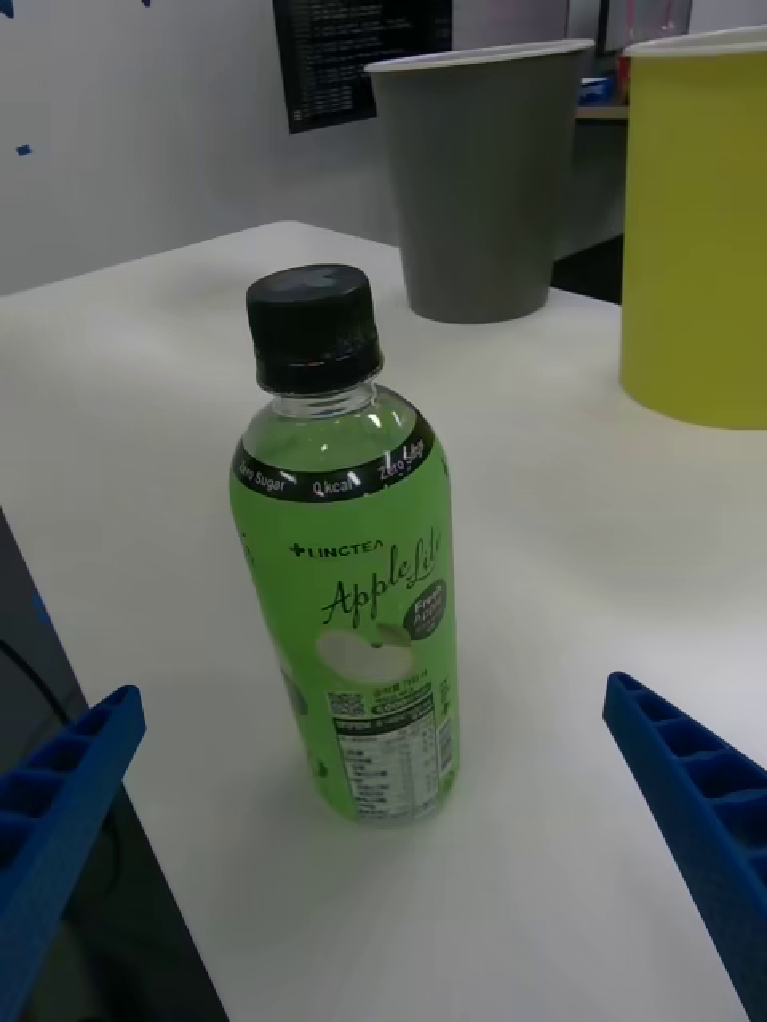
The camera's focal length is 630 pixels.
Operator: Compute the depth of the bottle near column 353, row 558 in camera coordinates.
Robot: 6.3 inches
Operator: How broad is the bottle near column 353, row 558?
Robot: 2.3 inches
